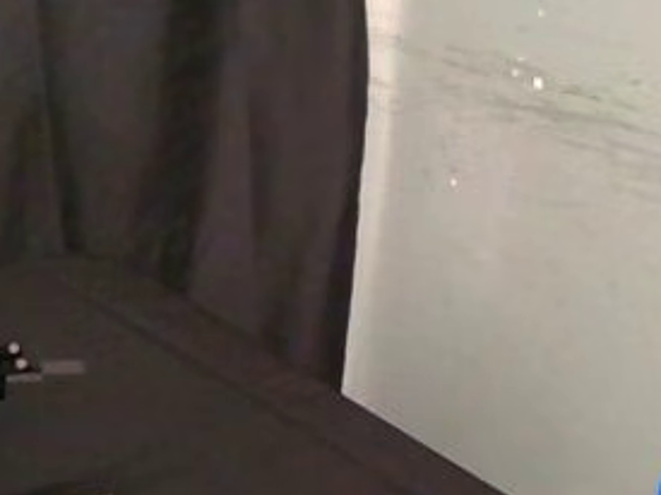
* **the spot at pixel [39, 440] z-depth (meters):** 0.598
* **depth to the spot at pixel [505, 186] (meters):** 0.902
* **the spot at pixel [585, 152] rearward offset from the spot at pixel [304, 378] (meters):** 0.132
